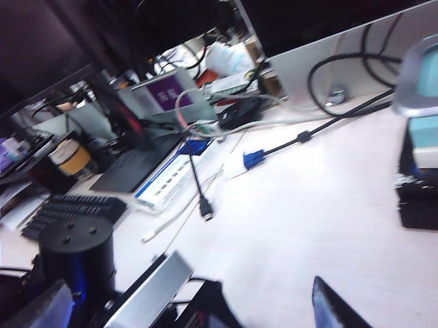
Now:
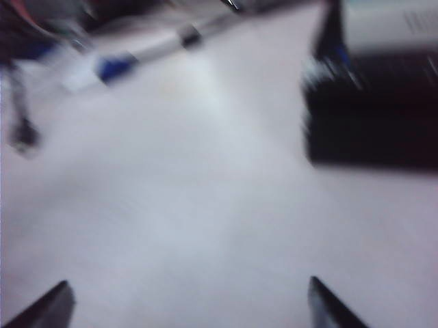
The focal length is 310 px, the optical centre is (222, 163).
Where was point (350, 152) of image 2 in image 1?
[429, 221]
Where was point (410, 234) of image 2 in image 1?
out of view
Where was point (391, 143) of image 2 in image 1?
out of view
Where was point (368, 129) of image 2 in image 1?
[437, 209]
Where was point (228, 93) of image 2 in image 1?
[340, 178]
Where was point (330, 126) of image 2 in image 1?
[414, 207]
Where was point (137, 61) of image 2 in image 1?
[267, 153]
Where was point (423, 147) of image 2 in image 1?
out of view
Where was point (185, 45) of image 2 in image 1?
[299, 140]
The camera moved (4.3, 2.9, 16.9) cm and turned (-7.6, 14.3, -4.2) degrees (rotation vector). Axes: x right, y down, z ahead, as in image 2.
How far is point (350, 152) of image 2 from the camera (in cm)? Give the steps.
Match in image 1: (429, 221)
Lens distortion: small
Corrected for the turn = (429, 221) rotated by (7.6, -14.3, 4.2) degrees = (326, 185)
Shift in y = 185 - 152 = 33 px
Pixels from centre = 185 - 163 = 22 px
Depth = (focal length · move down - pixels from centre · move ahead) / shift = (310 · 2.9 - 22 · 16.9) / 33 = (899 - 371.8) / 33 = 527.2 / 33 = 16.0 cm
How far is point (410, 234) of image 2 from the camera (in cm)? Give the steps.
Match in image 1: out of view, so can't triangulate
Depth ≈ 13.7 cm
